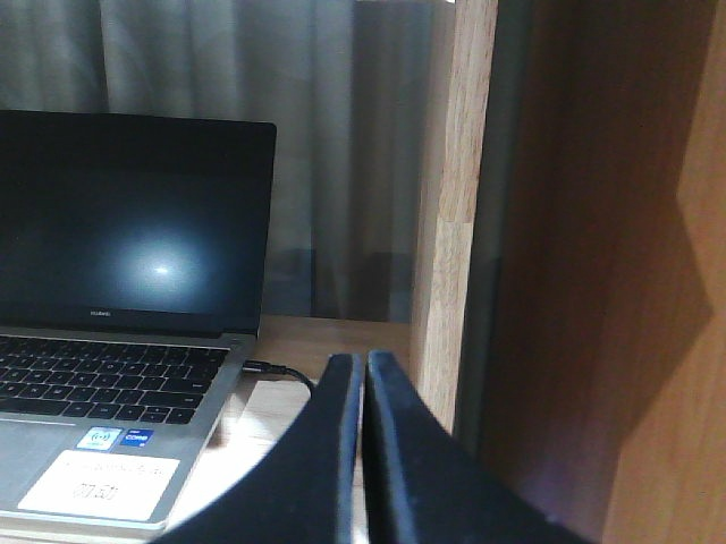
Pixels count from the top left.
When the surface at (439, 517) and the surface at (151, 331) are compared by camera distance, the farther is the surface at (151, 331).
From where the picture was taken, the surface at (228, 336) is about 21.6 inches away.
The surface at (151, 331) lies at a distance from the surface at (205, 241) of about 4.0 inches.
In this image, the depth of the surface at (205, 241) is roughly 22.0 inches.
